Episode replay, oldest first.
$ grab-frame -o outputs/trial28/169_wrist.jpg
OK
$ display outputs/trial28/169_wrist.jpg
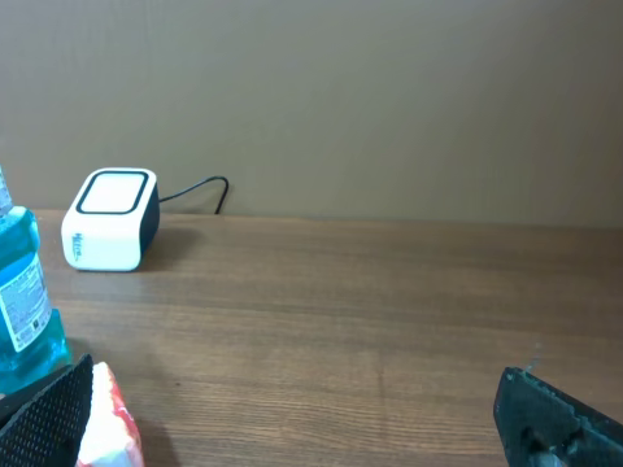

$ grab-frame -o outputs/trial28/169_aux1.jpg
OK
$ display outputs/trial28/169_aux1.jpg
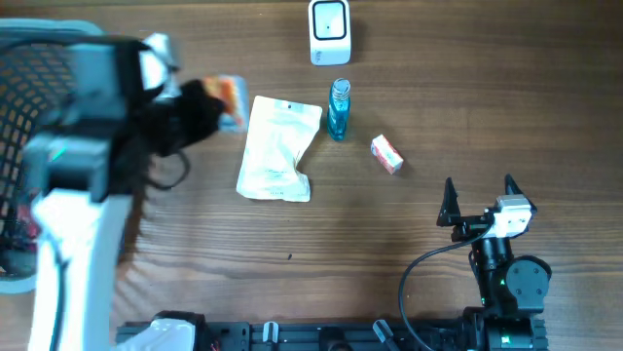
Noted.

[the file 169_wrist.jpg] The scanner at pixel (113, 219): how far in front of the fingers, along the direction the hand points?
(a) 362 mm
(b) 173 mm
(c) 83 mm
a
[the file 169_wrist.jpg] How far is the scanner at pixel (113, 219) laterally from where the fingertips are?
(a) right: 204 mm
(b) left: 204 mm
b
